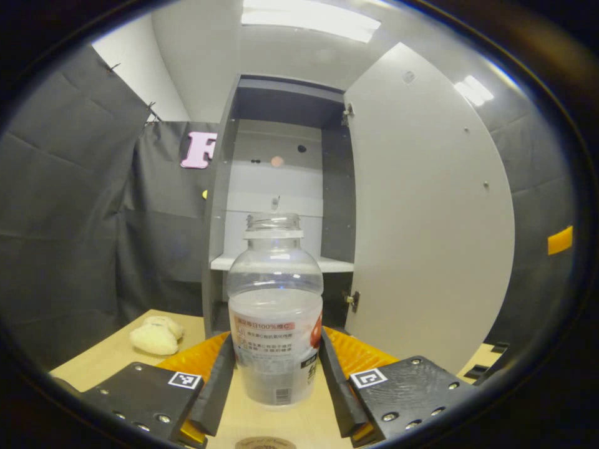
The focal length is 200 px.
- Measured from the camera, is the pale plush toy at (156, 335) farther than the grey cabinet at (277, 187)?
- No
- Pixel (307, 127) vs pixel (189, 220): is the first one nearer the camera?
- Yes
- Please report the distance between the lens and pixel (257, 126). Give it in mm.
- 731 mm
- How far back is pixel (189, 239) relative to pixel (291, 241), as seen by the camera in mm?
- 804 mm
